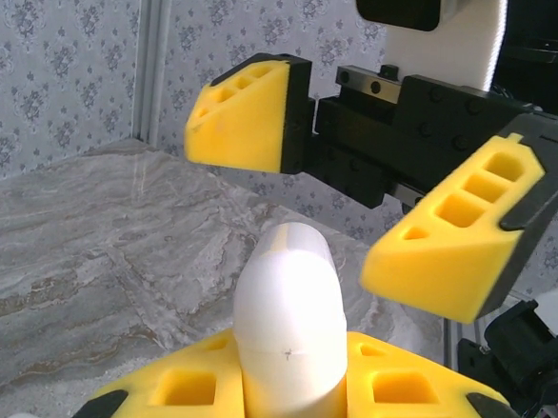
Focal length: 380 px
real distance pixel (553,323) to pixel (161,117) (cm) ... 80.7
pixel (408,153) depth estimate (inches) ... 6.7
